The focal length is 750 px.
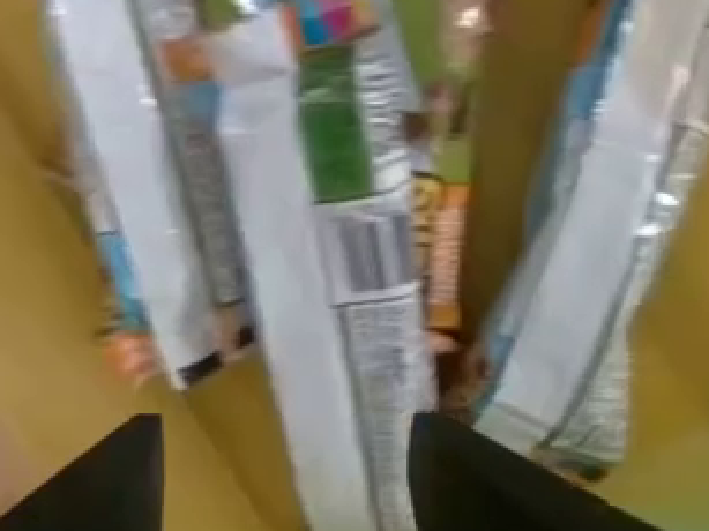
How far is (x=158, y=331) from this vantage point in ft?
0.481

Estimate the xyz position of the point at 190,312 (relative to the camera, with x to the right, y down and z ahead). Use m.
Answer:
(-0.033, 0.010, 0.148)

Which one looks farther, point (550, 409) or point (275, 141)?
point (550, 409)

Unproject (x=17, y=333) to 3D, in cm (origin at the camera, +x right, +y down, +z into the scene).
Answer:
(-8.3, 1.7, 17.3)

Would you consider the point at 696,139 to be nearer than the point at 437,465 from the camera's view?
No

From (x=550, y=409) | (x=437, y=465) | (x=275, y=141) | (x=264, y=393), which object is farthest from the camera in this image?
(x=264, y=393)

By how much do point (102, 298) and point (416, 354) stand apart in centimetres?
7.8

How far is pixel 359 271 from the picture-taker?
0.456 feet

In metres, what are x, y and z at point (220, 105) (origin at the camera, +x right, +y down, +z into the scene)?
(-0.024, -0.028, 0.131)

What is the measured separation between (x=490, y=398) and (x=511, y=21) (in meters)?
0.081

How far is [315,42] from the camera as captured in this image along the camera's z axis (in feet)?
0.429

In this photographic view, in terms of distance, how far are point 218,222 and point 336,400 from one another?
0.134 ft

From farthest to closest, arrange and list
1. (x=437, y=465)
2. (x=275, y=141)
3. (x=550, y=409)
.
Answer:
(x=550, y=409), (x=275, y=141), (x=437, y=465)

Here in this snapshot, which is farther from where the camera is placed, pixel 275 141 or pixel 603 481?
pixel 603 481

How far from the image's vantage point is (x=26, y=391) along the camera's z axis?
0.571 ft

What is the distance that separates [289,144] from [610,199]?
0.061 m

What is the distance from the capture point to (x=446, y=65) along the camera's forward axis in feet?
0.487

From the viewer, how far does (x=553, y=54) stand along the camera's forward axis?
0.569ft

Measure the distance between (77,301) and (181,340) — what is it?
4.1 cm

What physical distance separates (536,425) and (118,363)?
0.087m

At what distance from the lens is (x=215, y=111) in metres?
0.137

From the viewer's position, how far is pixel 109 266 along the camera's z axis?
14.1 centimetres

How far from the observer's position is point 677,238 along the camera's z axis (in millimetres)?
177
